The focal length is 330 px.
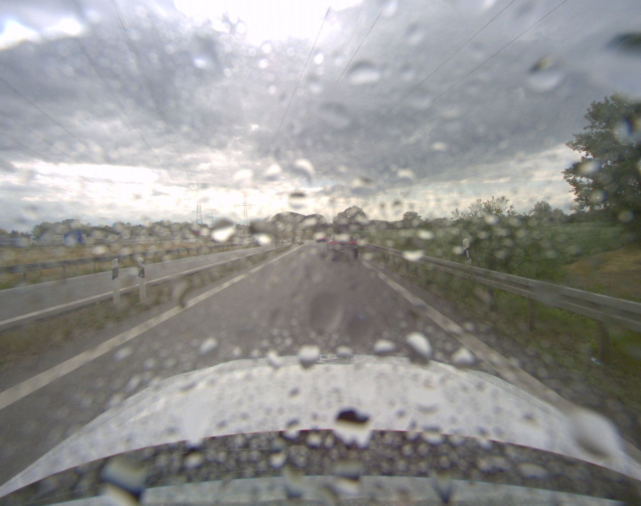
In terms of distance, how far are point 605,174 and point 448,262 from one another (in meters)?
53.4

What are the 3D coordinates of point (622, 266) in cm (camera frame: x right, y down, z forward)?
(2626, 116, 2833)

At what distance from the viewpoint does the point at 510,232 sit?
40.7 ft

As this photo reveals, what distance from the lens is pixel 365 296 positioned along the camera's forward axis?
25.5ft

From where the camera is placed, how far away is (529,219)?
12640 mm

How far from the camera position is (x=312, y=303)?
7.03 m

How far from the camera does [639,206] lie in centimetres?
4293

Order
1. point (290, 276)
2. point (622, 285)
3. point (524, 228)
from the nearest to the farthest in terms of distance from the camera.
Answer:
1. point (622, 285)
2. point (290, 276)
3. point (524, 228)

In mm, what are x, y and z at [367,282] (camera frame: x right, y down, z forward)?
(1423, 864, 9905)

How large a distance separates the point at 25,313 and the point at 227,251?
3099cm

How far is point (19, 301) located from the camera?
877cm

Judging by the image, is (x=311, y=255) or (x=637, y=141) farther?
(x=637, y=141)

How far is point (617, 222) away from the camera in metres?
44.6

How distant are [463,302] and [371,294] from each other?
2124mm

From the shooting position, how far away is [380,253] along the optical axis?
63.1 feet

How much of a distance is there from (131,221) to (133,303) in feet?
6.25

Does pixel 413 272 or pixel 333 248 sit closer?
pixel 413 272

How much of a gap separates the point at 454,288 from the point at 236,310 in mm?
5122

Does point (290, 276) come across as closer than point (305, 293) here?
No

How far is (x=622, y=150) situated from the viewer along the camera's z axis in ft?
141

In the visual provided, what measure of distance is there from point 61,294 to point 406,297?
32.2 feet

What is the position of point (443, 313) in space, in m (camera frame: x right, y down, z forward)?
(2.24, 1.07, 6.02)

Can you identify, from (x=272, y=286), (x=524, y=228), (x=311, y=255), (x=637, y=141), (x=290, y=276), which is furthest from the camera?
(x=637, y=141)
